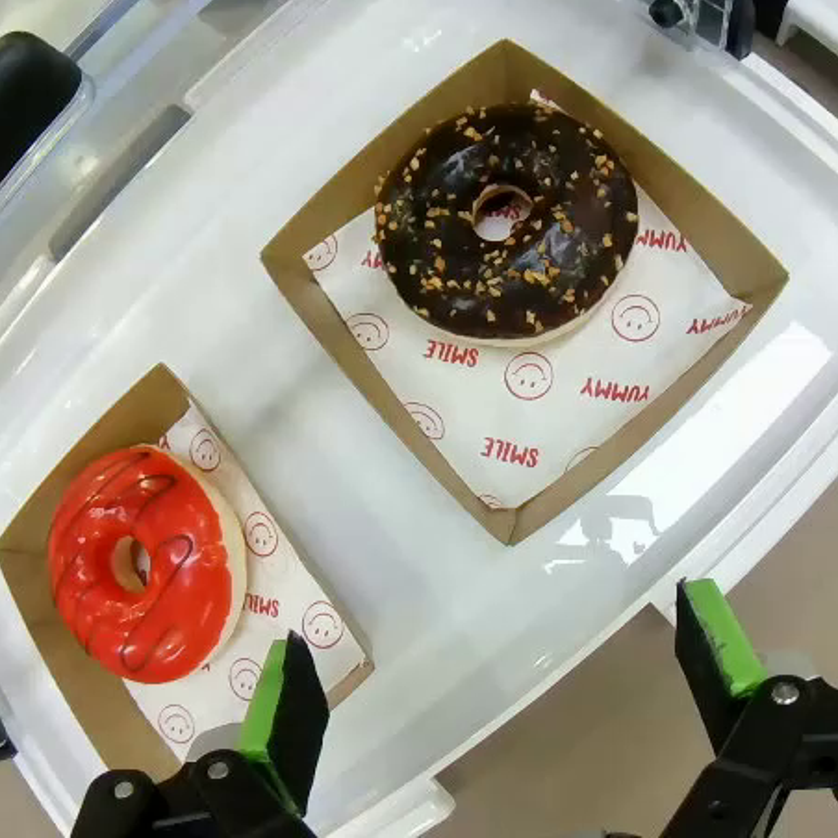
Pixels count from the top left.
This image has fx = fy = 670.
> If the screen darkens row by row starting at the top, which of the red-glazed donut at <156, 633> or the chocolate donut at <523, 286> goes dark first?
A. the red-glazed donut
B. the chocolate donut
B
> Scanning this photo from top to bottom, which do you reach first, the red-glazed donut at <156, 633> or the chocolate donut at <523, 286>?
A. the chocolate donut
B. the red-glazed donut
A
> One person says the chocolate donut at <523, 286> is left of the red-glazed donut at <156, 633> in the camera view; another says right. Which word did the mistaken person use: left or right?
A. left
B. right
A
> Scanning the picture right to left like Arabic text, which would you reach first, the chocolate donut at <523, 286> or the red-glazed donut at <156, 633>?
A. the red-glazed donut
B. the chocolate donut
B
